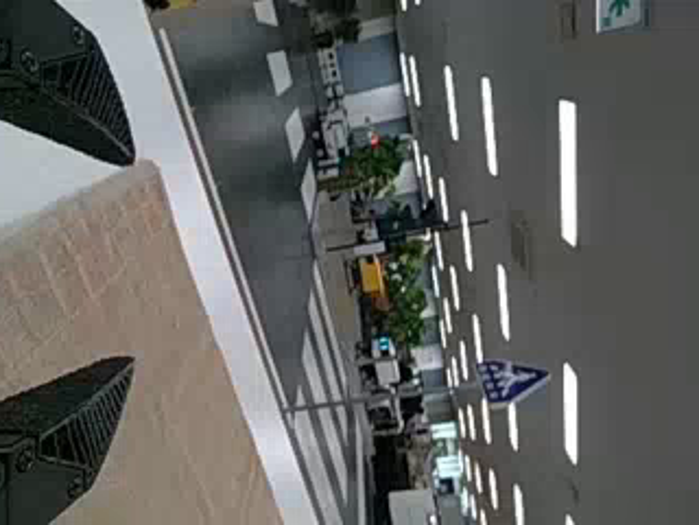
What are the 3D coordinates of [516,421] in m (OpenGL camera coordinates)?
(2.564, -2.455, -7.542)

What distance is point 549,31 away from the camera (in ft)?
13.31

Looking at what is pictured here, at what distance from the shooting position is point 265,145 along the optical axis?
4.96 metres

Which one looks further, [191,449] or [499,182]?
[499,182]

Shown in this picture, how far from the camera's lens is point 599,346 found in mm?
4309

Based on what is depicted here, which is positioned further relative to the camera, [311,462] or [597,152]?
[311,462]

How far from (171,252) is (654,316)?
3607mm

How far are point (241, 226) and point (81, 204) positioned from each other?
3.34 meters

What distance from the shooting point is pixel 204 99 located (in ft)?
10.80

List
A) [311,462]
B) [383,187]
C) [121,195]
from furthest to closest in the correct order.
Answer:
1. [383,187]
2. [311,462]
3. [121,195]

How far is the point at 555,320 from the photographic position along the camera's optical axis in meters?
5.28

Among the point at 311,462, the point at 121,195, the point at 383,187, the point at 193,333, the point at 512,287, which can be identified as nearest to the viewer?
the point at 121,195

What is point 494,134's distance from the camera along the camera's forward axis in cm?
622.1

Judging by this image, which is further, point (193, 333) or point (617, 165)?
point (617, 165)

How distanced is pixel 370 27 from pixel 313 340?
1081.5 cm

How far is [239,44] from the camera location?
4.66 meters

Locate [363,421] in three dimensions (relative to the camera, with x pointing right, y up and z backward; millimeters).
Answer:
(228, -2768, -8317)

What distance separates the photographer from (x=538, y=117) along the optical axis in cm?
467.4

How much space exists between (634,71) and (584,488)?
14.343 ft

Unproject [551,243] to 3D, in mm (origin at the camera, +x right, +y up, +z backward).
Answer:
(2041, 190, -4988)

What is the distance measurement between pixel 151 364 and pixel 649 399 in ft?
13.33

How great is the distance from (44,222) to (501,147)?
6338 millimetres

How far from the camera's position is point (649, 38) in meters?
2.78
